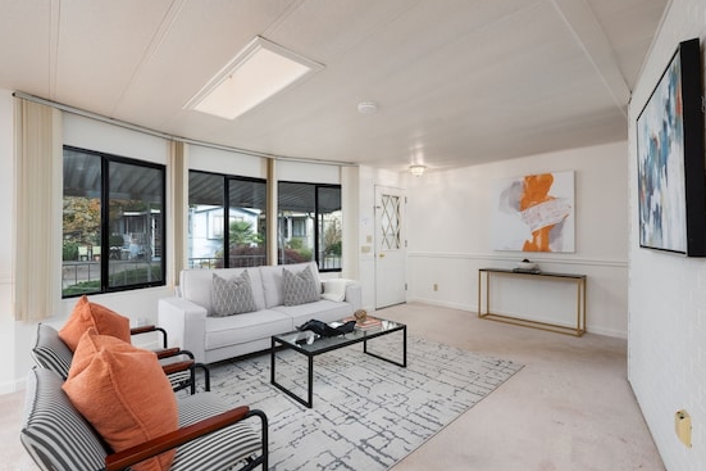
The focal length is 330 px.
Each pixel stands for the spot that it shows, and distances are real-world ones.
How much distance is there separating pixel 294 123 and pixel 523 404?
3.22 metres

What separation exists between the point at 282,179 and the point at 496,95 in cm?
320

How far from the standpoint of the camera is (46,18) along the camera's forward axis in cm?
177

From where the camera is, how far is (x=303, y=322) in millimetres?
3547

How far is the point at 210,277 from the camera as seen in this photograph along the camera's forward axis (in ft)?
11.6

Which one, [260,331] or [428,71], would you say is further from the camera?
[260,331]

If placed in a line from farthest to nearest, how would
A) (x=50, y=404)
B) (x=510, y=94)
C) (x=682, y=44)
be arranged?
(x=510, y=94) > (x=682, y=44) > (x=50, y=404)

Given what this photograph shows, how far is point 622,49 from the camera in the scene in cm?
217

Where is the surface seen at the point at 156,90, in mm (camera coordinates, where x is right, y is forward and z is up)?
(-1573, 2641, 1158)

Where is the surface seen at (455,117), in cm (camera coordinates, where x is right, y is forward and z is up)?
(100, 331, 116)

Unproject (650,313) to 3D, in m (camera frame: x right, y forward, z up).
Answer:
(1.90, 2.19, -0.50)

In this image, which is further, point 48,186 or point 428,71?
point 48,186

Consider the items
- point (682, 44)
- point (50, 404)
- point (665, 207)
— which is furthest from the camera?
point (665, 207)

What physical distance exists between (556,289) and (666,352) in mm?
3053

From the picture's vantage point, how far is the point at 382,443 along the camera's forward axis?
2063 mm

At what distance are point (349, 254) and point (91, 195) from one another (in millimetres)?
3403

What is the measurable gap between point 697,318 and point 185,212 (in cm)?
427

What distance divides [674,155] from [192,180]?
4420mm

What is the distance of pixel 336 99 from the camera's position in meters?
2.84

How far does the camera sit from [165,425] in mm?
1224

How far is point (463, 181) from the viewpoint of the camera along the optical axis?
18.5ft

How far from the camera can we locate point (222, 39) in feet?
6.40

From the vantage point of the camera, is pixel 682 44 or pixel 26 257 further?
pixel 26 257
